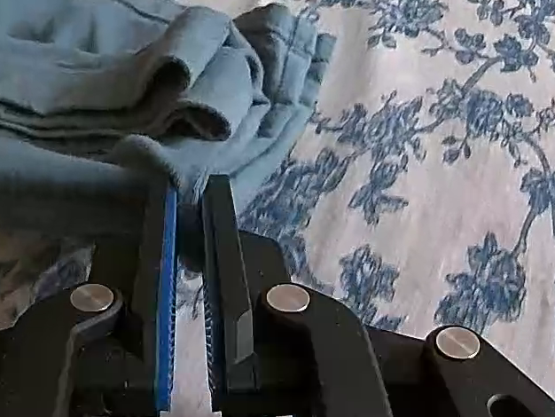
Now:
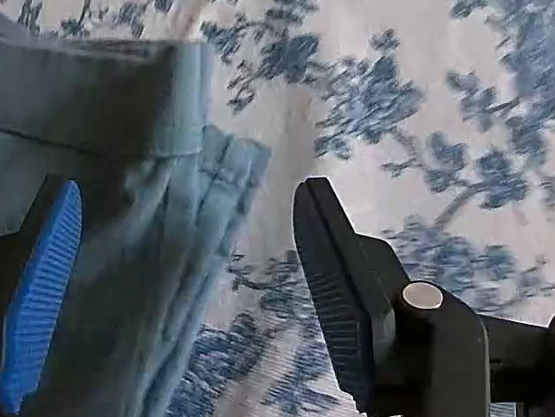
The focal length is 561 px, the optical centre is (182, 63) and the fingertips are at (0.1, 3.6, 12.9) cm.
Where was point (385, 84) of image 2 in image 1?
[417, 2]
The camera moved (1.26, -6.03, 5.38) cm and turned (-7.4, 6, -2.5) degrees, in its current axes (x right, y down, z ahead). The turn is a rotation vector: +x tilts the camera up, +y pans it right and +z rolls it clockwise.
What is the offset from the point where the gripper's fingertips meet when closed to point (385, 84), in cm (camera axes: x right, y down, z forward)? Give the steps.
Match in image 1: (417, 2)
Lens distortion: noticeable, but triangulation still works here
With the camera's turn undone = (417, 2) rotated by (7.4, -6, 2.5) degrees = (359, -60)
Disparity in y = -60 - 84 = -144 px
Pixels from centre = -60 - 63 = -123 px
Depth = (focal length × move down - pixels from centre × move ahead) / disparity = (561 × (-6.03) - (-123) × 5.38) / (-144) = (-3382.83 - (-661.74)) / (-144) = -2721.09 / (-144) = 18.9 cm
Right of the camera ≈ 7.2 cm
Down from the camera ≈ 0.7 cm
From the fingertips = (right, down, depth) - fingertips = (7.2, 0.7, 18.9) - (0.1, 3.6, 12.9) = (7.1, -2.9, 6.0) cm
Would the fingertips close on that exact spot? no
